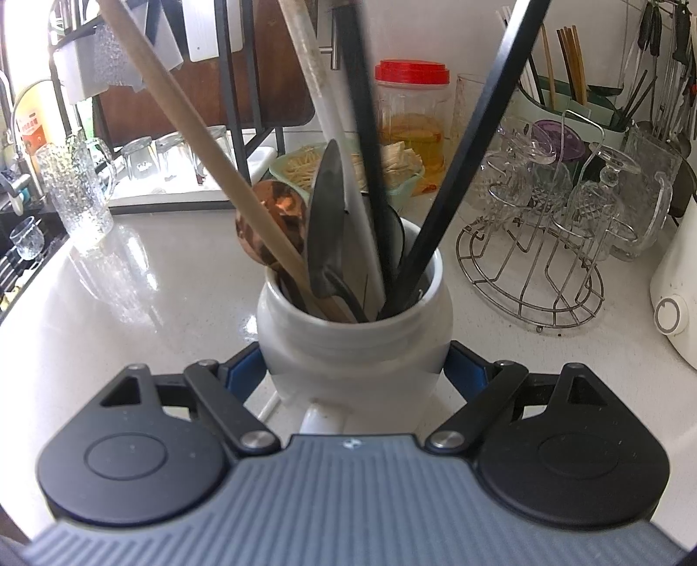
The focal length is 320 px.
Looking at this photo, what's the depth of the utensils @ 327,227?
87 mm
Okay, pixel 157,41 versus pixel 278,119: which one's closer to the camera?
pixel 157,41
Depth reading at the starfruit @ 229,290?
I can't tell, because I don't see any starfruit.
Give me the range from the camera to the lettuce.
I don't see any lettuce in this image.
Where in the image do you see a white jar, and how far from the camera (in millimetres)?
355,344, 88 mm
